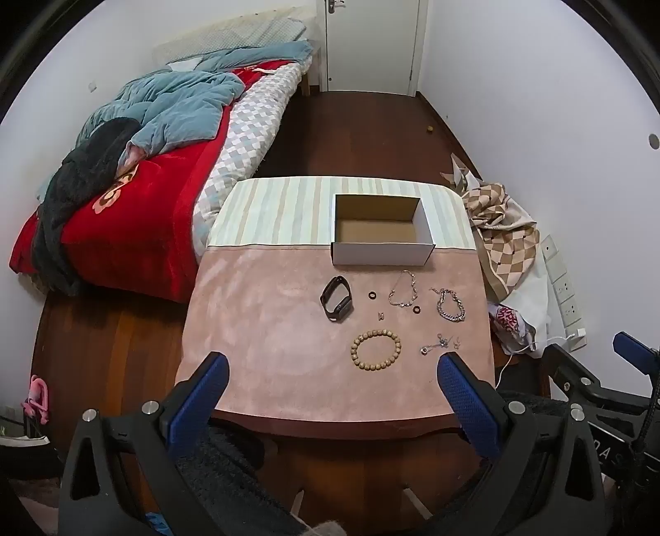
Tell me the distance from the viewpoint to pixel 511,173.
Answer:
It's roughly 0.896 m from the lens.
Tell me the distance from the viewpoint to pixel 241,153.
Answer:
It's roughly 0.652 m from the lens.
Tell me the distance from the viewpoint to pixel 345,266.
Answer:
It's roughly 0.472 m from the lens.
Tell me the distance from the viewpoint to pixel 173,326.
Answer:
It's roughly 0.856 m from the lens.
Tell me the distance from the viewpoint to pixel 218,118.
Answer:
It's roughly 0.667 m from the lens.
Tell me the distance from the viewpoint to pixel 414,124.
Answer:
It's roughly 1.599 m from the lens.
